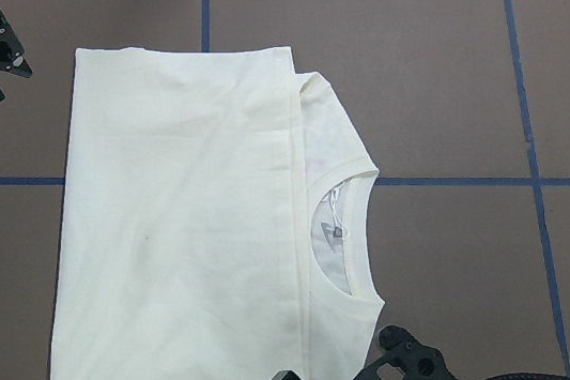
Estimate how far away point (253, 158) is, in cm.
90.2
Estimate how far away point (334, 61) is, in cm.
96.9
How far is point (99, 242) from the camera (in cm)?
85.4
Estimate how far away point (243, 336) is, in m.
0.822
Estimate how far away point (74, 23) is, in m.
0.978
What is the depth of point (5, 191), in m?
0.892
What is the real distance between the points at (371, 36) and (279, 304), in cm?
39.2
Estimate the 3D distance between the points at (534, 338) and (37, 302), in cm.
55.7
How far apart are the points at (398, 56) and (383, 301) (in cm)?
34.0
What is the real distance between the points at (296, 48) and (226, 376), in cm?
44.6
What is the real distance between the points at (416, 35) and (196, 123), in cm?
32.3
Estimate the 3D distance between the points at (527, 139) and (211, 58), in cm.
40.8
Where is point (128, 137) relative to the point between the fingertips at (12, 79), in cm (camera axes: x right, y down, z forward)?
10.2, 3.4, 13.8
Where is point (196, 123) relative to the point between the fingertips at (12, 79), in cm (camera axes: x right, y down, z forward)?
18.3, 1.7, 14.0
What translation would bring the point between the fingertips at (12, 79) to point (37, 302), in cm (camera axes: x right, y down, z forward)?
0.6, 23.1, 8.1
